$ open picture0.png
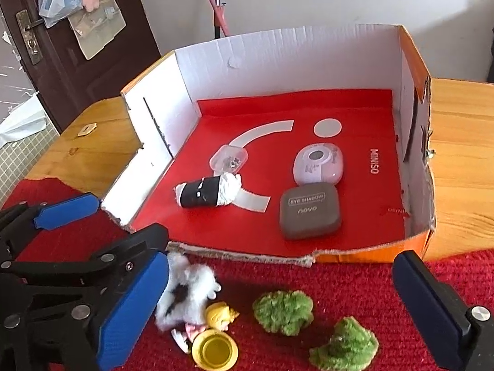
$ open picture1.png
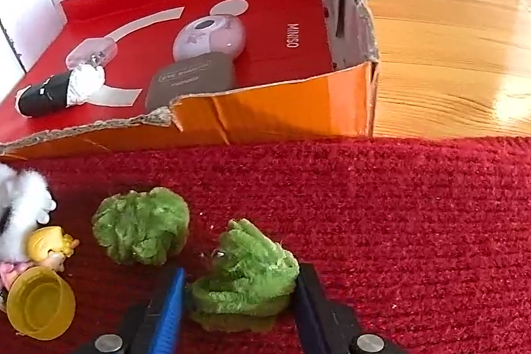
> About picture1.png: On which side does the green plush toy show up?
Left
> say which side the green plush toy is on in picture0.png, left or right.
Right
